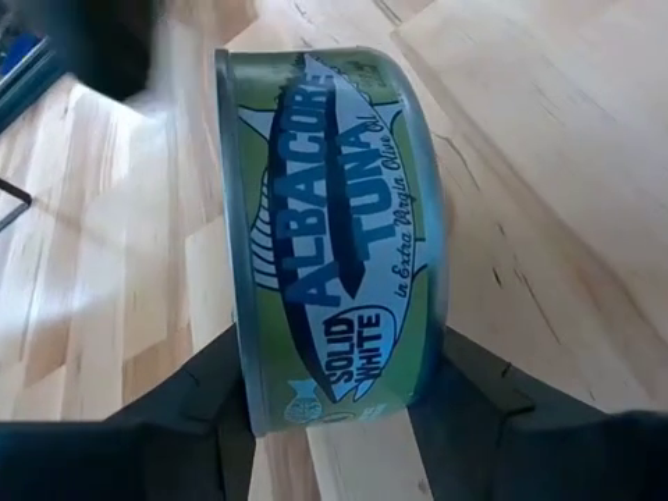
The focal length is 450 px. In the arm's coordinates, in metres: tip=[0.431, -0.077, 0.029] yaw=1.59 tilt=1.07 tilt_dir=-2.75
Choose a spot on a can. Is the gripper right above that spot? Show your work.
Can: at (334, 206)
Spot straight below the gripper: (396, 377)
Gap right in the picture ≈ 0.025 m (measured parallel to the ground, though from here the point appears left of the landing spot)
Gap up in the picture ≈ -0.003 m
Picture right, in the arm's axes = (cos(yaw), sin(yaw)) = (cos(1.59), sin(1.59)) = (-0.019, 1.000)
Picture up, in the arm's axes = (-sin(yaw), cos(yaw)) = (-1.000, -0.019)
Move = gap right · picture right + gap up · picture up = 0.025 · (-0.019, 1.000) + (-0.003) · (-1.000, -0.019) = (0.003, 0.025) m
New position = tip + move = (0.431, -0.077) + (0.003, 0.025) = (0.434, -0.052) m
Length of the move = √(0.003² + 0.025²) = 0.025 m
Lined up (within 0.02 m)? 0.025 ≥ 0.02, so no
